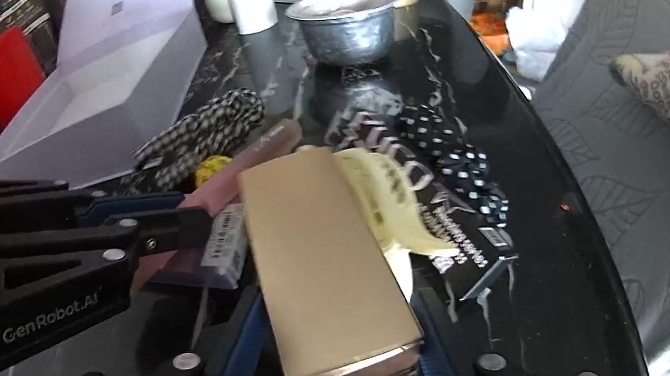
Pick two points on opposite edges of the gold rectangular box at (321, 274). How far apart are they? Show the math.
Actual size ≈ 4.3 cm
Edges: (263, 297), (382, 250)
Size in pixels = √((382 − 263)² + (297 − 250)²) = 128 px
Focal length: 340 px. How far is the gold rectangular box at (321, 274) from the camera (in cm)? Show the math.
Depth = focal length × actual size / size in pixels = 340 × 4.3 / 128 = 11.4 cm
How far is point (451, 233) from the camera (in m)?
0.133
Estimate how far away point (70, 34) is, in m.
0.322
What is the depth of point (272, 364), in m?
0.131
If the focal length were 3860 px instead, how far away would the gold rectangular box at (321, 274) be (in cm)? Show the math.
Depth = focal length × actual size / size in pixels = 3860 × 4.3 / 128 = 129.7 cm
